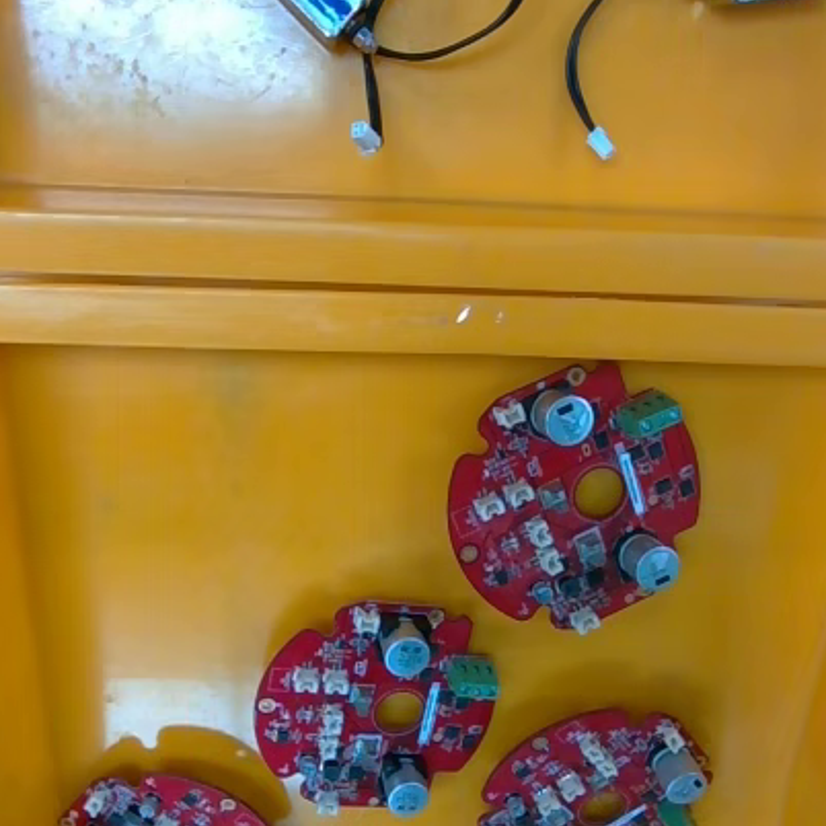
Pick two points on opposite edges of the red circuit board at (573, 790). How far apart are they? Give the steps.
Physical span ~ 9.0 cm
Opposite edges: (480, 820), (702, 751)
Span in the image = sqrt((702 - 480)**2 + (820 - 751)**2) = 232 px
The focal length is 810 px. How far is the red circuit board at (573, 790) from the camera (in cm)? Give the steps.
Depth = focal length * physical span / span in the image = 810 * 9.0 / 232 = 31.4 cm
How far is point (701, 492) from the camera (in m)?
0.287
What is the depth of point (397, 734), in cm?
30.6
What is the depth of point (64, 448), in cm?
27.5
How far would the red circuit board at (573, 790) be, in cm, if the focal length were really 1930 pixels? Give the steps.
Depth = focal length * physical span / span in the image = 1930 * 9.0 / 232 = 74.9 cm
